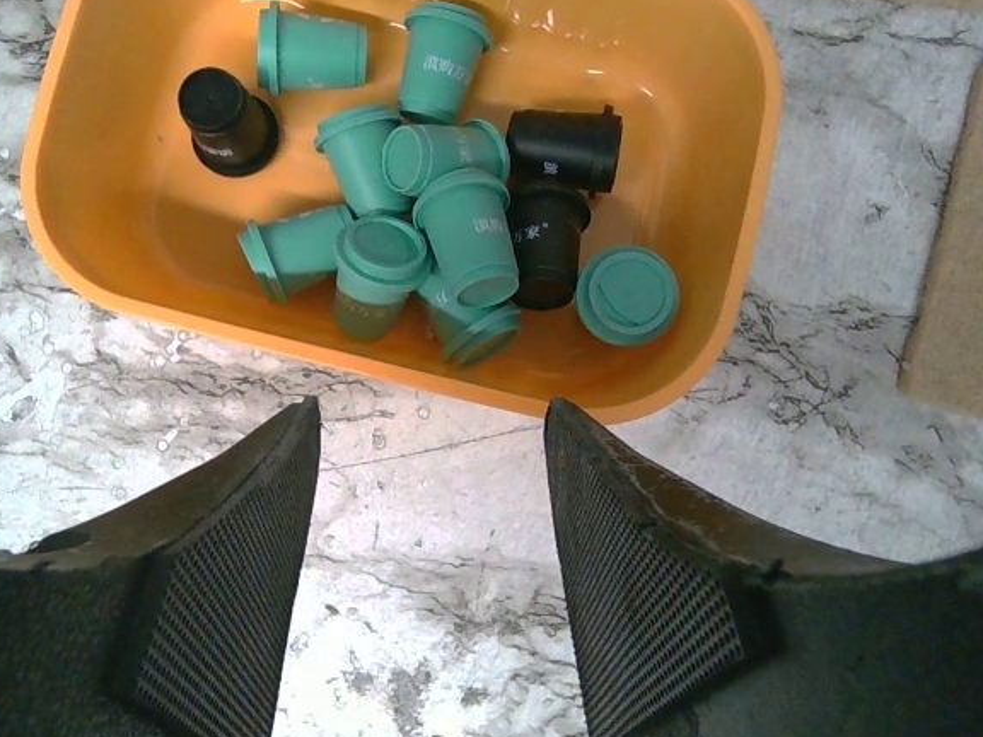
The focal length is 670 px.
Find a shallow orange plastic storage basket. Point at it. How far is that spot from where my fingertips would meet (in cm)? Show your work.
Where the fingertips would meet: pixel (416, 421), depth ≈ 14.9 cm
Shallow orange plastic storage basket: pixel (634, 28), depth ≈ 25.8 cm
Forward = object depth − fingertip depth = 25.8 − 14.9 = 10.9 cm
Right of the fingertips ≈ 8.0 cm
Down from the fingertips ≈ -13.9 cm
Straight-line distance = √(forward² + right² + down²) = √(10.9² + 8.0² + (-13.9)²) = 19.4 cm
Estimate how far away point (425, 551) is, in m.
0.278
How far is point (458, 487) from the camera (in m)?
0.279
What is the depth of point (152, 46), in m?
0.269
